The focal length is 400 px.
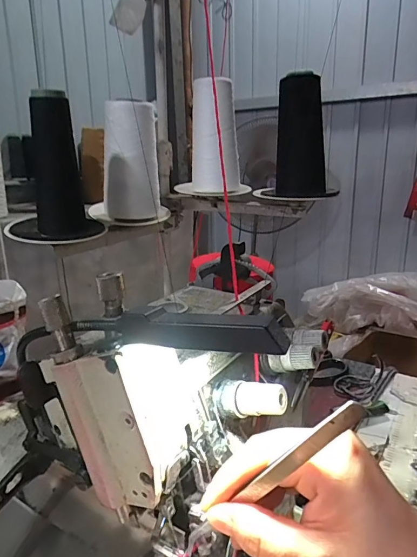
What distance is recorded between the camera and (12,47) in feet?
4.67

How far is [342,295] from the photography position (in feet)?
6.13

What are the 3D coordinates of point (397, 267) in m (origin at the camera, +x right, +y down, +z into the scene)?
(1.001, -0.059, 2.132)

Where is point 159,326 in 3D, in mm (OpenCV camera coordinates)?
(-24, 24, 201)

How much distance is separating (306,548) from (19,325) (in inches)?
43.38

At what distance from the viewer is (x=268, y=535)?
0.632ft

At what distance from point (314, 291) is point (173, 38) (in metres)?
1.62

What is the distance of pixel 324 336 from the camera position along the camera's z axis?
1.061 feet

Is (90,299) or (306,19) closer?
(90,299)

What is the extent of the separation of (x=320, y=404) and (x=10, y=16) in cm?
155.9

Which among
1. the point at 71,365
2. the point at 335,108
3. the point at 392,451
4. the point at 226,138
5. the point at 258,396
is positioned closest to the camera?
the point at 71,365

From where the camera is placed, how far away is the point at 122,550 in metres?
0.25

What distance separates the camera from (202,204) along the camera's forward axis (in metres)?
0.69

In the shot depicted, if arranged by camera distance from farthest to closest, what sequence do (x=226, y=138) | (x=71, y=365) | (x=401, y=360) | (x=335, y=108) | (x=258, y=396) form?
1. (x=335, y=108)
2. (x=401, y=360)
3. (x=226, y=138)
4. (x=258, y=396)
5. (x=71, y=365)

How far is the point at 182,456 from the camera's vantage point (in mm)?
228

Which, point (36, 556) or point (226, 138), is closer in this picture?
point (36, 556)

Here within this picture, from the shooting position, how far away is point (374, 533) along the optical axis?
0.18m

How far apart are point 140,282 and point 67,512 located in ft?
5.68

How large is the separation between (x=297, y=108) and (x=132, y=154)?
237 millimetres

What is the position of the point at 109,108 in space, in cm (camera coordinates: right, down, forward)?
(-13.5, -23.1, 54.6)

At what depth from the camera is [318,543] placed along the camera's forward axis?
7.32 inches

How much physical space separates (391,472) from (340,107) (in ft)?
6.01

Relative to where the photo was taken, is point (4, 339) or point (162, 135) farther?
point (4, 339)
